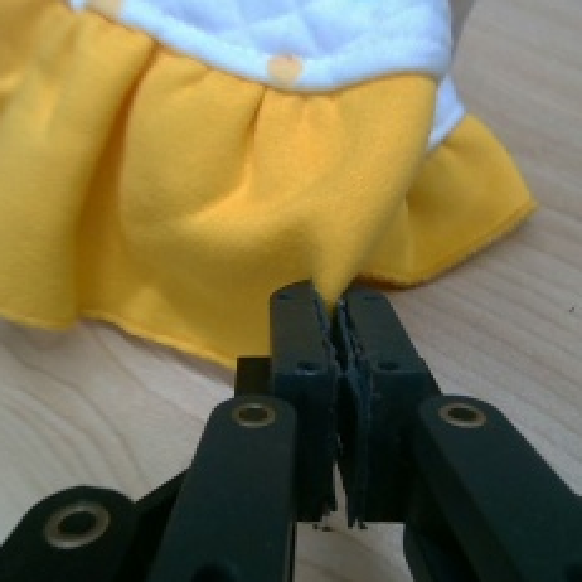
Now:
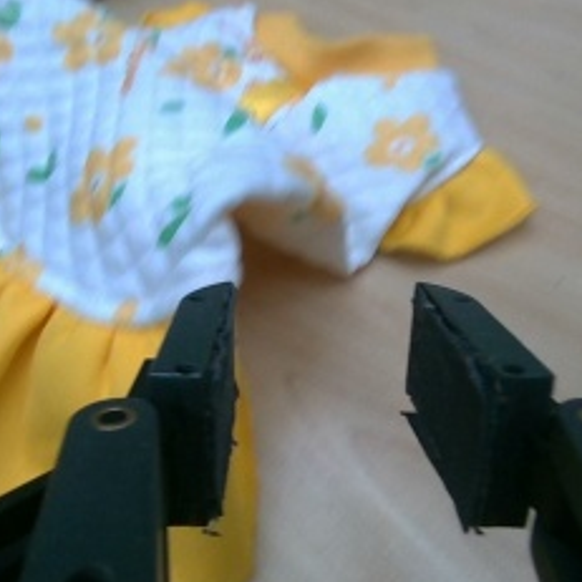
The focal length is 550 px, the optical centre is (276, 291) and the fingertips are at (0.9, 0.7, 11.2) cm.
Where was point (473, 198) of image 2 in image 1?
[445, 192]
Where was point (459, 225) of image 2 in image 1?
[428, 232]
